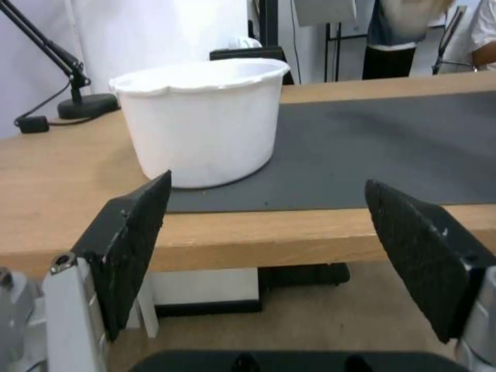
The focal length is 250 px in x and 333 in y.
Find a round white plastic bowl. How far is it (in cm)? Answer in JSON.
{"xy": [202, 118], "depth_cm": 25.9}
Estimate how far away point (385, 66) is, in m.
1.993
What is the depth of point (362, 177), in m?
0.305
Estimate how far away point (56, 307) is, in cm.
6.5
